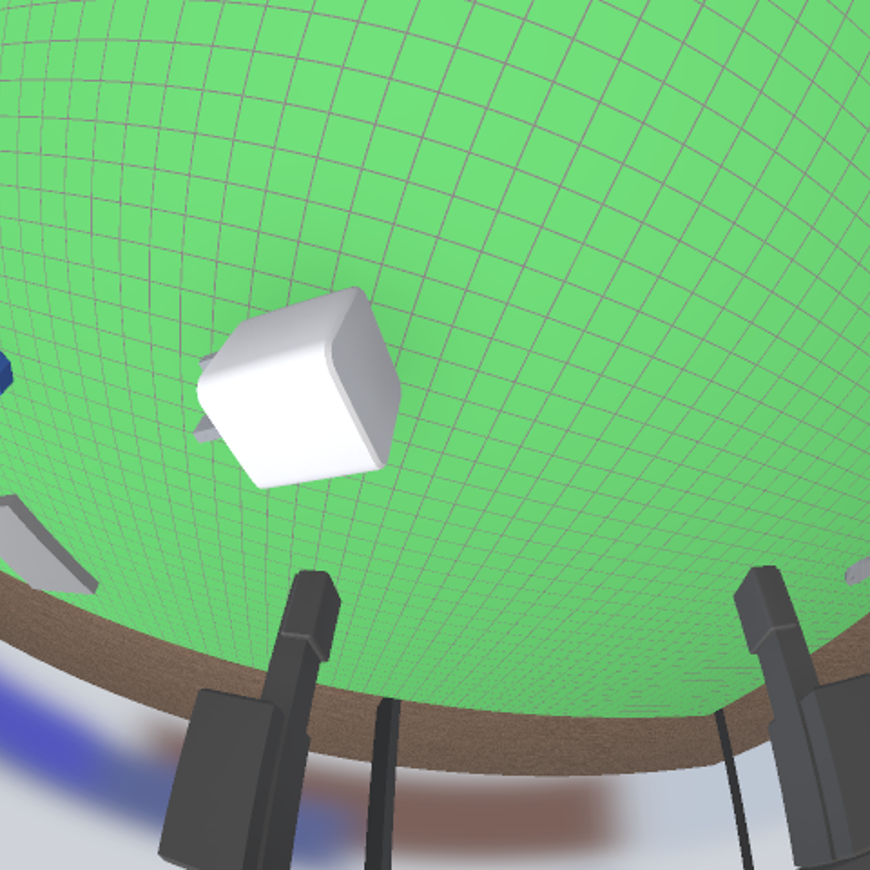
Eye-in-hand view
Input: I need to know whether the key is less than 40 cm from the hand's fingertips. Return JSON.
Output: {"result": true}
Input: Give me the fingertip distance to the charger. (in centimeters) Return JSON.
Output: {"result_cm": 7.2}
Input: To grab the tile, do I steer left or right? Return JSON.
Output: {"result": "left"}
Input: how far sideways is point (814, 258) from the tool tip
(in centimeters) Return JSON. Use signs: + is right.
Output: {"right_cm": 8.6}
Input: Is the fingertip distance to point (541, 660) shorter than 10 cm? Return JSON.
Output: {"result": false}
